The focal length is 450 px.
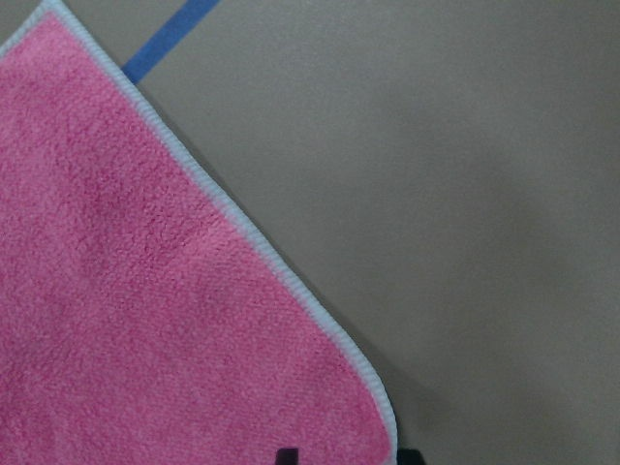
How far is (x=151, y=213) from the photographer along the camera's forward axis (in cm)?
18.6

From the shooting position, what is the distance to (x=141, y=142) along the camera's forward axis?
0.187m

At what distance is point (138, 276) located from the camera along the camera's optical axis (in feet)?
0.613

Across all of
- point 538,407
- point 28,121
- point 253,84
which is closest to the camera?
point 538,407

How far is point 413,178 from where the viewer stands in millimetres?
167

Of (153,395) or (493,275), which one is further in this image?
(153,395)

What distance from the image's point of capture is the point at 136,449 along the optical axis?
0.609 feet

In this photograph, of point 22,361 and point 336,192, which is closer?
point 336,192

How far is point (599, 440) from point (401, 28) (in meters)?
0.163

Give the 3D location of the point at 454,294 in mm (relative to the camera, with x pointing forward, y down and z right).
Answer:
(164, 23, 53)

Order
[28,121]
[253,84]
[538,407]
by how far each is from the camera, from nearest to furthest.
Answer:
[538,407], [253,84], [28,121]

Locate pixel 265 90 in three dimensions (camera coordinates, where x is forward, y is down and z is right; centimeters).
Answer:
(17.8, -5.6, -1.8)

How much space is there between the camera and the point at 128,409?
0.186 metres

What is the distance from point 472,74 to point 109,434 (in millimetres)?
204

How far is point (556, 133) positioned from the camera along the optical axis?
0.158 m

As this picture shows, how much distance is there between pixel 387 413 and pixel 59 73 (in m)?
0.196

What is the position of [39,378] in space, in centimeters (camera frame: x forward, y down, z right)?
(19.5, 6.4, -11.8)

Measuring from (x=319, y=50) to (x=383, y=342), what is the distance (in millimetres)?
115

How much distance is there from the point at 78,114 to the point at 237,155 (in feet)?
0.243

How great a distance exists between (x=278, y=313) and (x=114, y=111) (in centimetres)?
11.0

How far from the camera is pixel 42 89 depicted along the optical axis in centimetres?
19.6

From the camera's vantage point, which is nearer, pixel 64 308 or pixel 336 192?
pixel 336 192

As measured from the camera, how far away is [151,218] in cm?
18.6
